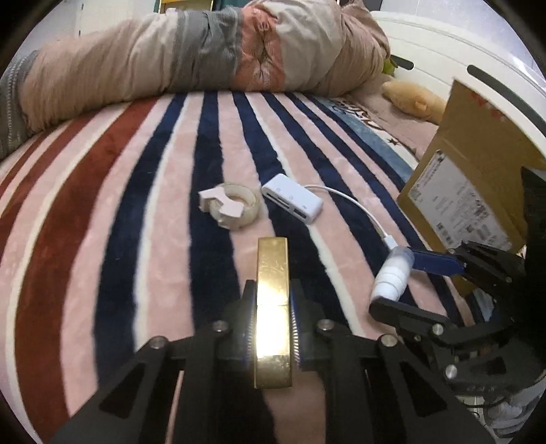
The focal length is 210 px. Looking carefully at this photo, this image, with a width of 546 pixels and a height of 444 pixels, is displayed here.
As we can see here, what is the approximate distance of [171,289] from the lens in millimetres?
119

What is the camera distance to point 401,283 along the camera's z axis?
12.3 cm

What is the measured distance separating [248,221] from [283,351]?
102 mm

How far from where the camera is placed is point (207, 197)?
0.504ft

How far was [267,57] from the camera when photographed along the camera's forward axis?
37.0 centimetres

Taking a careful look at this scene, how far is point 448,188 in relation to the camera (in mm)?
155

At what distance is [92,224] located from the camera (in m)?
0.132

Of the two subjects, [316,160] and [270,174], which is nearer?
[270,174]

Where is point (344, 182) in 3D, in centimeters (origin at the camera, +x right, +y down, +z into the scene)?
(8.5, -5.8, 23.2)

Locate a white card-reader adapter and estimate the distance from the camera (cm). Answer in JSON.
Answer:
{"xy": [292, 202], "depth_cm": 17.7}

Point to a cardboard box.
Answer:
[478, 164]

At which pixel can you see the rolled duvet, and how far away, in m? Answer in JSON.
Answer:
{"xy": [205, 61], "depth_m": 0.323}

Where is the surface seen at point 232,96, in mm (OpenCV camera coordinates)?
(-90, -306, 397)

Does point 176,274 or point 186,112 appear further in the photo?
point 186,112

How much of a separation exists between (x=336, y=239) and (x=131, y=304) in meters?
0.163

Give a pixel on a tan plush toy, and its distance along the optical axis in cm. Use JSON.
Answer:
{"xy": [413, 99], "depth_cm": 33.6}

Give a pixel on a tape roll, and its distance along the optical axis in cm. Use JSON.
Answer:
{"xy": [234, 208], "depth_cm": 15.3}

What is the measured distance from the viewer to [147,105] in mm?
320

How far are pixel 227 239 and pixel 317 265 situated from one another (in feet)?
0.228

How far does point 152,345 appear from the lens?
0.062 m

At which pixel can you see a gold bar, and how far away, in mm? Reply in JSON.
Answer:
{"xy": [272, 260], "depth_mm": 121}

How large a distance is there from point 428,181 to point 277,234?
17.7 cm

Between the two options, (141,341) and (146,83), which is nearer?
(141,341)
